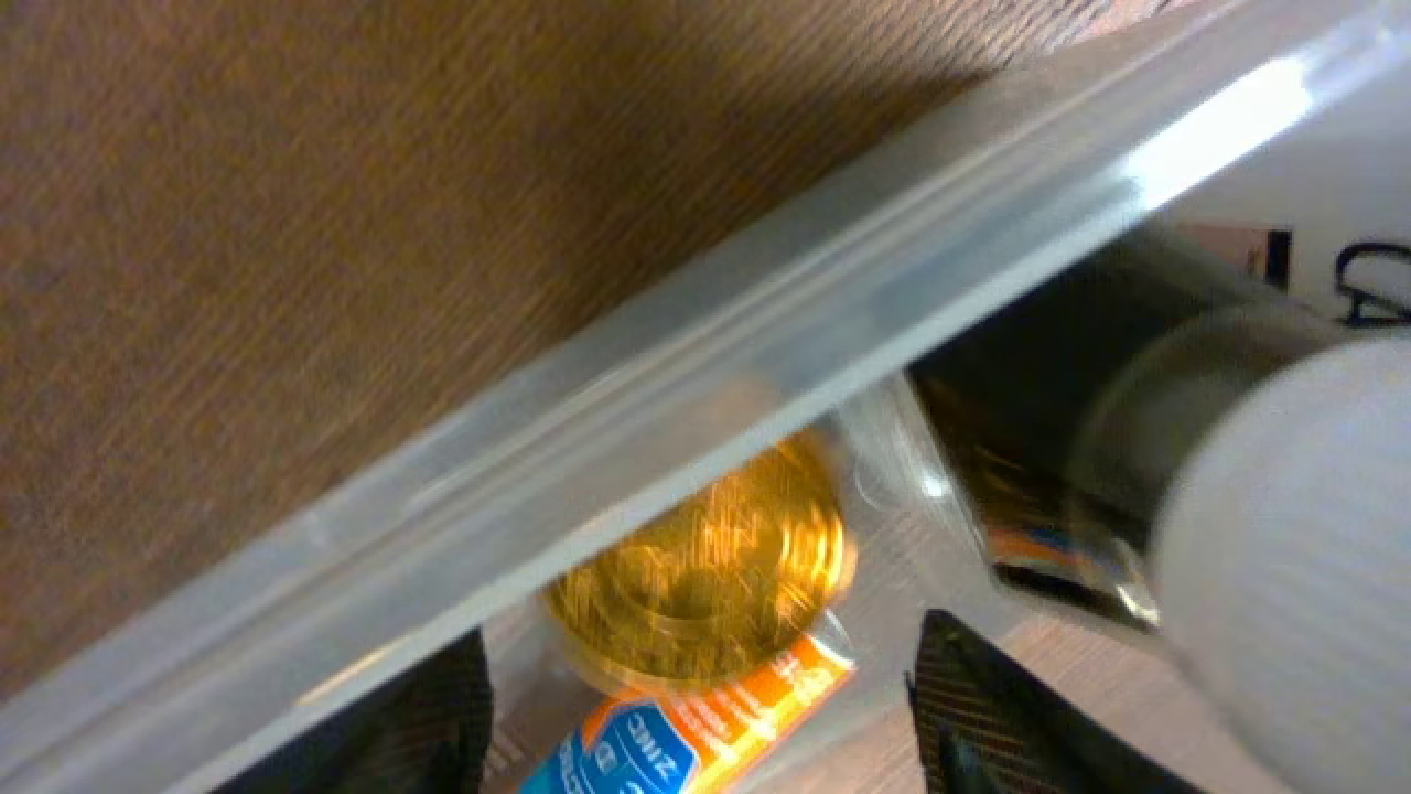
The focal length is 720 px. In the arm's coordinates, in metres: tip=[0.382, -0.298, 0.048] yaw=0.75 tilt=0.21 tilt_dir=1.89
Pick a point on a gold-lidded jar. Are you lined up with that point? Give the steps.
Gold-lidded jar: pixel (684, 607)
Going straight down, the gripper lands at: (683, 501)
Error right in the picture ≈ 0.000 m
Error up in the picture ≈ -0.023 m
Picture right, in the arm's axes = (cos(yaw), sin(yaw)) = (cos(0.75), sin(0.75)) = (0.732, 0.682)
Picture up, in the arm's axes = (-sin(yaw), cos(yaw)) = (-0.682, 0.732)
Move = error right × picture right + error up × picture up = 0.000 × (0.732, 0.682) + (-0.023) × (-0.682, 0.732) = (0.016, -0.017) m
New position = tip + move = (0.382, -0.298) + (0.016, -0.017) = (0.398, -0.315) m
Distance to move = √(0.016² + (-0.017)²) = 0.023 m
Lined up (within 0.02 m)? 0.023 ≥ 0.02, so no
